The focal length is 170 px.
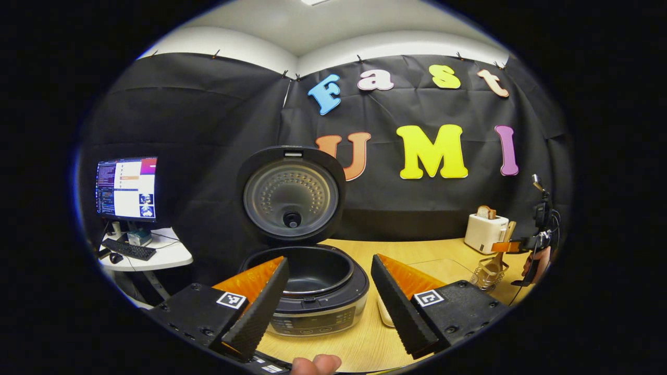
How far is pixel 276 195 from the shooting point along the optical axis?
11.94 inches

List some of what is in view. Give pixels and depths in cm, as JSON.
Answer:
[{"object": "rice cooker", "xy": [312, 291], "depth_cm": 17.1}]

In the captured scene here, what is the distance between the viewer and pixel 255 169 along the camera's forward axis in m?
0.26

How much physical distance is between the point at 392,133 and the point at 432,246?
1.992 ft

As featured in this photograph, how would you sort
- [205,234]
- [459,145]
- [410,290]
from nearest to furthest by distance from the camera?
1. [410,290]
2. [459,145]
3. [205,234]

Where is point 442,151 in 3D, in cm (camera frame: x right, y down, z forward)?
(48.1, -18.4, 58.7)

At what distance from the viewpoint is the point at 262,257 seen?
0.916 ft

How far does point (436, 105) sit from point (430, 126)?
0.479 feet

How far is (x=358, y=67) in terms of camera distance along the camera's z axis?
0.76 meters

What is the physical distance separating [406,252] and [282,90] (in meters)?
1.35

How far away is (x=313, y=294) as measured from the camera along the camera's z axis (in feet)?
0.55

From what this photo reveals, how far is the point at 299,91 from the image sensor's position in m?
0.97

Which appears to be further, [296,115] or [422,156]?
[296,115]

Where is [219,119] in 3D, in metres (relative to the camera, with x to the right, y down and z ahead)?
(-0.620, -0.439, 0.684)

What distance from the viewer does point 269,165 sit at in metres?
0.26

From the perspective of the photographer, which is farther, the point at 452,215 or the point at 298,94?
the point at 298,94

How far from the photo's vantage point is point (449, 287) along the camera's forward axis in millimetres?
60

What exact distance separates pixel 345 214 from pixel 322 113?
0.67m
